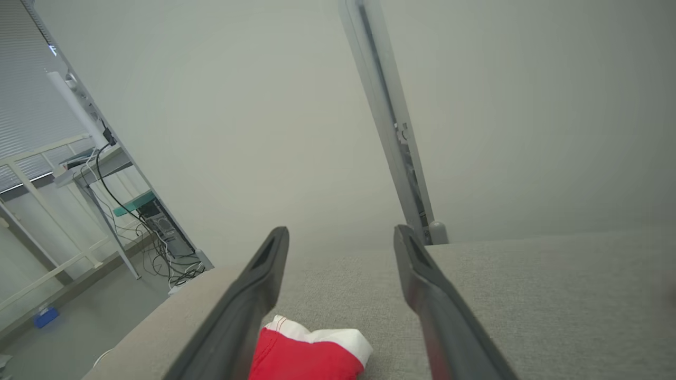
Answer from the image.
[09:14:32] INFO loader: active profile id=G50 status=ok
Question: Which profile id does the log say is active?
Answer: G50

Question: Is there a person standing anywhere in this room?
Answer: No, there is nobody visible in the room.

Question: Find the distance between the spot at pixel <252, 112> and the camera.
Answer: 69.4 centimeters.

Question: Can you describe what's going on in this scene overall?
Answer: A gripper with two dark fingers is poised over a grey, fabric-like surface, with a red and white cloth item just below it. Behind it is a pale panel or wall with a metallic vertical strip, and off to the left are a white railing, a small table and a tangle of cables on the floor.

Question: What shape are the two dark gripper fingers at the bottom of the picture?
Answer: They are long and tapered, narrowing toward blunt, rounded tips.

